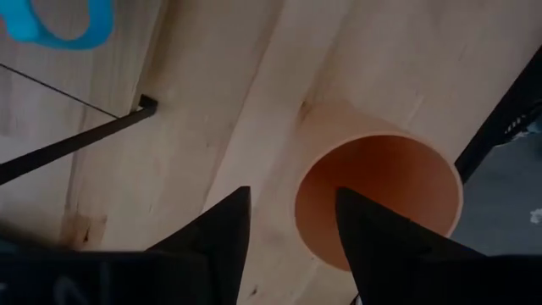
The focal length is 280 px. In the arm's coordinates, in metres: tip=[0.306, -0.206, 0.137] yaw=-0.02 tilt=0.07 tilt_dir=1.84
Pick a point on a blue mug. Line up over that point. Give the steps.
Blue mug: pixel (27, 30)
Spot straight below the gripper: (287, 129)
Offset right in the picture ≈ -0.119 m
Offset up in the picture ≈ 0.070 m
Picture right, in the arm's axes = (cos(yaw), sin(yaw)) = (cos(-0.02), sin(-0.02)) = (1.000, -0.020)
Picture up, in the arm's axes = (-sin(yaw), cos(yaw)) = (0.020, 1.000)
Move = offset right × picture right + offset up × picture up = -0.119 × (1.000, -0.020) + 0.070 × (0.020, 1.000) = (-0.118, 0.072) m
Target = tip + move = (0.306, -0.206) + (-0.118, 0.072) = (0.188, -0.134) m
Length of the move = √((-0.118)² + 0.072²) = 0.138 m
Lined up before the move (within 0.02 m)? 0.138 ≥ 0.02, so no
